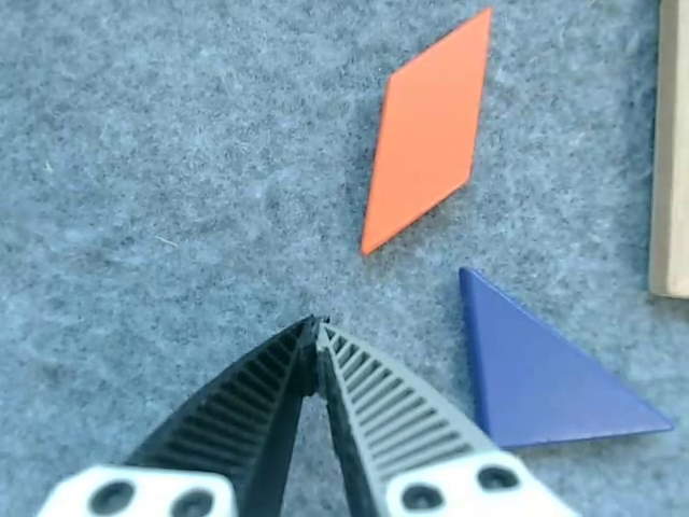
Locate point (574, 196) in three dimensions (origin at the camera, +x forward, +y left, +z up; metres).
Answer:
(0.133, -0.062, 0.017)

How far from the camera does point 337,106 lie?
13.6cm

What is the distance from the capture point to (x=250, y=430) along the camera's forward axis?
90 millimetres

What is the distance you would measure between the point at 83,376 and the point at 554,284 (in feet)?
0.42

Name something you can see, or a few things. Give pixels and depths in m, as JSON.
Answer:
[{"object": "orange parallelogram", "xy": [429, 130], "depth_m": 0.125}, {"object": "dark blue triangle", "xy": [538, 377], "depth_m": 0.121}]

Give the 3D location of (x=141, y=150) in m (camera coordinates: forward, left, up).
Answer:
(0.136, 0.057, 0.030)

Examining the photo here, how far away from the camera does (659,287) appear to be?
12.5 centimetres

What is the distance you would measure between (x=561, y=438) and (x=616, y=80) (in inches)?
3.83

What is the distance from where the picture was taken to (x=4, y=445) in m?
0.13

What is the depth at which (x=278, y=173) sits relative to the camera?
0.14 m

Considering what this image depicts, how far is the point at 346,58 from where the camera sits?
0.14 meters

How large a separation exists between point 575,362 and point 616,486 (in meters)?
0.04

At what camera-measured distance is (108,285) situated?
0.437 ft

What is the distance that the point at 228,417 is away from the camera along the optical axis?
92 millimetres

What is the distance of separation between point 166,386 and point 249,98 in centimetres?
8.2
